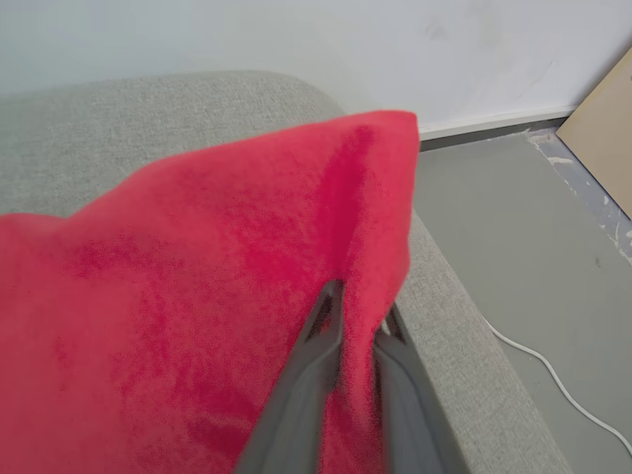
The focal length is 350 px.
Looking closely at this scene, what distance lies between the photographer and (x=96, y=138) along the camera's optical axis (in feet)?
0.837

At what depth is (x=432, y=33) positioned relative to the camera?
513 millimetres

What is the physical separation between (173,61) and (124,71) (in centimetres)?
5.2

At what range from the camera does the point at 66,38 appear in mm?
355

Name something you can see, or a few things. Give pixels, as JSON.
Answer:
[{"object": "white cord", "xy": [563, 390]}]

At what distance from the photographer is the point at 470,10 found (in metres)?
0.499

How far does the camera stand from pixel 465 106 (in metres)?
0.702

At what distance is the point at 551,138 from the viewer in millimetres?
811

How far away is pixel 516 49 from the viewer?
23.24 inches

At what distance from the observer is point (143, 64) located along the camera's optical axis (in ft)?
1.323

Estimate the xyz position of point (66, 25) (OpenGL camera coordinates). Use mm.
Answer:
(-237, 201, -346)

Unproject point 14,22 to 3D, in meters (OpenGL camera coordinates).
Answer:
(-0.273, 0.194, -0.328)

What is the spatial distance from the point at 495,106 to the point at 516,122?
4.17 inches

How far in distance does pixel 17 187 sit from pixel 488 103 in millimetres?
794

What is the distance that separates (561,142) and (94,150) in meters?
0.979

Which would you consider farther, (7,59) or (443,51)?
(443,51)

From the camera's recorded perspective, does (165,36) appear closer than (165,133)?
No

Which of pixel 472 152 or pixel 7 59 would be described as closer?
pixel 7 59
